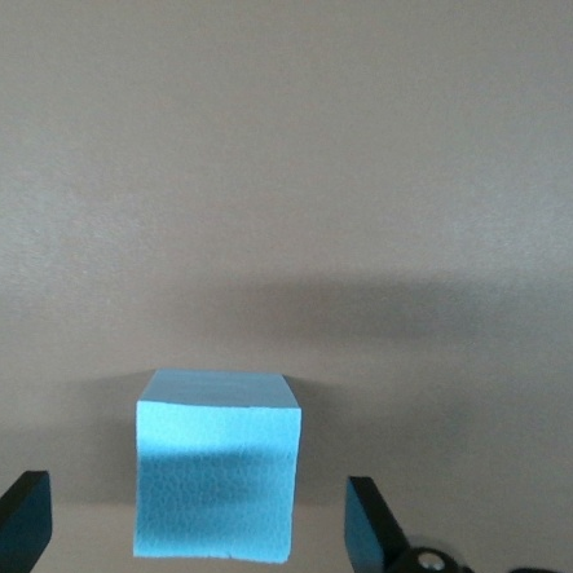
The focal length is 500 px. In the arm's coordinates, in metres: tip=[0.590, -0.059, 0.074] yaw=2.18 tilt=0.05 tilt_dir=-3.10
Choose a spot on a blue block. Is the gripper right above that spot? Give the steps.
Blue block: at (215, 464)
Spot straight below the gripper: (199, 494)
Offset right in the picture ≈ 0.005 m
Offset up in the picture ≈ 0.010 m
Picture right, in the arm's axes = (cos(yaw), sin(yaw)) = (cos(2.18), sin(2.18)) = (-0.572, 0.820)
Picture up, in the arm's axes = (-sin(yaw), cos(yaw)) = (-0.820, -0.572)
Move = offset right × picture right + offset up × picture up = 0.005 × (-0.572, 0.820) + 0.010 × (-0.820, -0.572) = (-0.011, -0.002) m
Target = tip + move = (0.590, -0.059) + (-0.011, -0.002) = (0.579, -0.061) m
Distance to move = √((-0.011)² + (-0.002)²) = 0.011 m
Lined up (within 0.02 m)? 0.011 < 0.02, so yes
